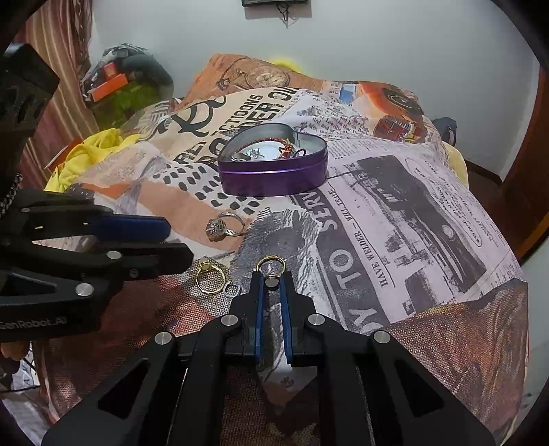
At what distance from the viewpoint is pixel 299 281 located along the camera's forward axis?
12.5cm

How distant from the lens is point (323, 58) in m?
0.981

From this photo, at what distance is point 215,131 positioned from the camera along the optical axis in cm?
28.1

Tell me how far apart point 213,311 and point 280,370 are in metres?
0.050

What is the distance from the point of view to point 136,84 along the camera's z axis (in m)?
1.088

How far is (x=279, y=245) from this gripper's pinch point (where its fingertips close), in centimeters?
2.9

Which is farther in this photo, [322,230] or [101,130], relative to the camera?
[101,130]

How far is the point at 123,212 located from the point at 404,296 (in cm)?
21.1

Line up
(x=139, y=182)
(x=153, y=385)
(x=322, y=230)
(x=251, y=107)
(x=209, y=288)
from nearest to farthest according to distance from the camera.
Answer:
1. (x=153, y=385)
2. (x=209, y=288)
3. (x=322, y=230)
4. (x=139, y=182)
5. (x=251, y=107)

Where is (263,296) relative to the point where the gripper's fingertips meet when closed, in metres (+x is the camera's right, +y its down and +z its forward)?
(-0.003, -0.003, -0.031)

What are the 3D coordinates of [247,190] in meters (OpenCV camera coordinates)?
(-0.017, -0.031, 0.183)

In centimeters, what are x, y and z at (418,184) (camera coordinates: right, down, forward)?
(15.5, -4.4, 17.4)

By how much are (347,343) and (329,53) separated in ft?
4.793

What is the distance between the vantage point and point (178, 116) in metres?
0.292

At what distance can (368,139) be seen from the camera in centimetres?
24.8

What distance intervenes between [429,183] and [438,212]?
0.046 m

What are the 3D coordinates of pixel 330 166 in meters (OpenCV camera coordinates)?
(0.066, -0.063, 0.209)

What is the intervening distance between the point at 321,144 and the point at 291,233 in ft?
0.303

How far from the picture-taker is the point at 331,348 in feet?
0.199

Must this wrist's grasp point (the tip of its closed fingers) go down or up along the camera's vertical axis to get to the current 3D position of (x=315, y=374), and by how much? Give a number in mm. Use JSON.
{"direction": "down", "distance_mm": 36}

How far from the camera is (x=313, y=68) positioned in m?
1.052

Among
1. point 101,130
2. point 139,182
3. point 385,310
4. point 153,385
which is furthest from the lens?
point 101,130

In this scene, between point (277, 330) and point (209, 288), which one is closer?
point (277, 330)

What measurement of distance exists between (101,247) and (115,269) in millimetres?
21

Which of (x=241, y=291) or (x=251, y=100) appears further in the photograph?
(x=251, y=100)

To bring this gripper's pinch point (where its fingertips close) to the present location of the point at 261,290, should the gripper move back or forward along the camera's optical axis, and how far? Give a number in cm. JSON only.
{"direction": "back", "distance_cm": 2.6}

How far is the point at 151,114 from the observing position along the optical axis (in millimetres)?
871
